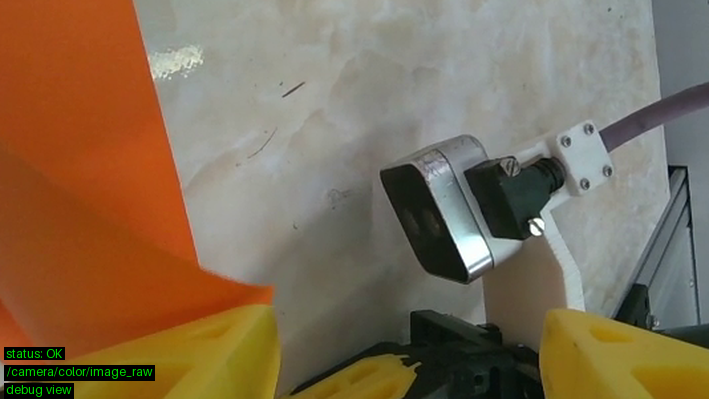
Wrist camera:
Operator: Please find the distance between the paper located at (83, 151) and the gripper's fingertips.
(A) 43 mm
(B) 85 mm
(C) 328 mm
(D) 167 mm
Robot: (B) 85 mm
